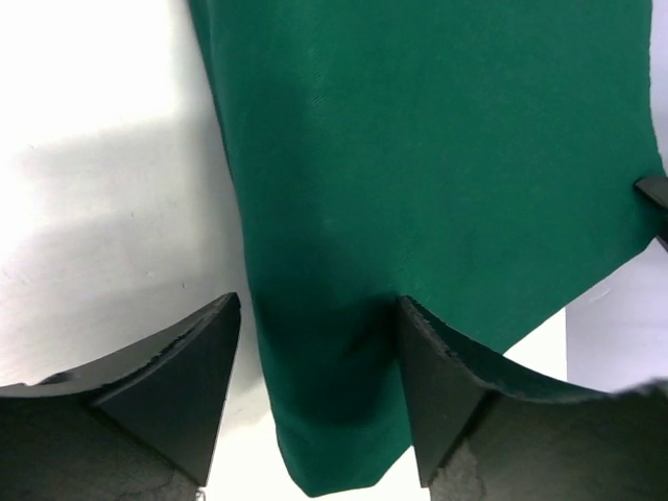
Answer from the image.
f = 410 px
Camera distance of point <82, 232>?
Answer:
5.7 inches
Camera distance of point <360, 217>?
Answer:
5.3 inches
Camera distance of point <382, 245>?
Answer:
5.6 inches
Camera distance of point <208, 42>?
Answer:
6.3 inches
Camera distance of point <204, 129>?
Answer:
6.8 inches
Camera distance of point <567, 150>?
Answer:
9.4 inches
